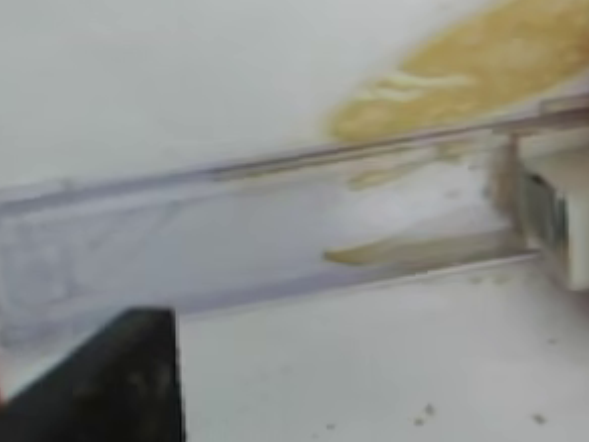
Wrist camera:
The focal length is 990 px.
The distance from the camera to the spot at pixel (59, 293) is 233 millimetres.
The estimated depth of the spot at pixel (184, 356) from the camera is 238 millimetres.
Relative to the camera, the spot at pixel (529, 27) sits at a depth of 212 millimetres.
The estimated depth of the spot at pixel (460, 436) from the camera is 244 millimetres.
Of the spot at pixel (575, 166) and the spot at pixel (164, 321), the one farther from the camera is the spot at pixel (575, 166).
